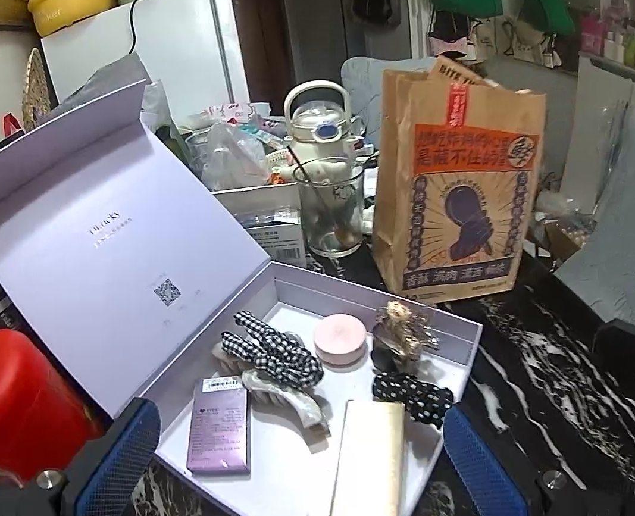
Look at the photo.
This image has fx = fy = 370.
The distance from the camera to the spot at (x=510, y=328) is 13.8 in.
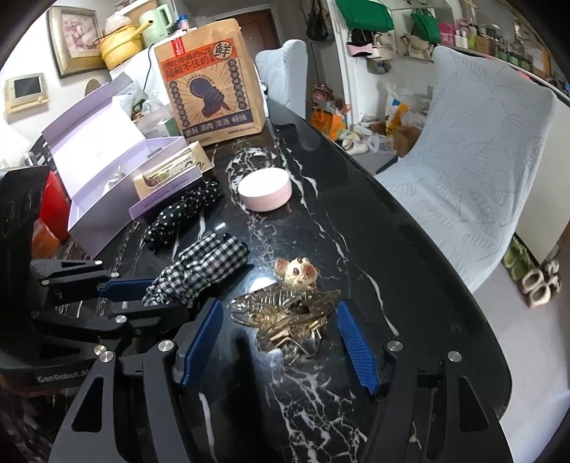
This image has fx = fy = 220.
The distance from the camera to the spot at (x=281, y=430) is 3.3 in.
